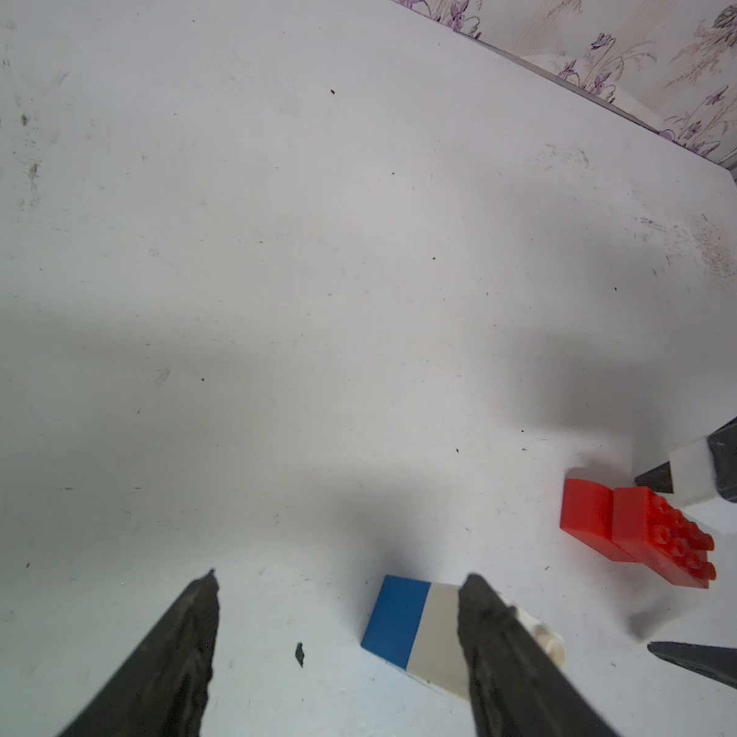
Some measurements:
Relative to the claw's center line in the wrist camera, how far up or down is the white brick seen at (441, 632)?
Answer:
Down 64 mm
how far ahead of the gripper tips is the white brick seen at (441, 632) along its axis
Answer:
32 mm
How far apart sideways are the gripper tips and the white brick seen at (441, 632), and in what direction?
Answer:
Right 37 mm
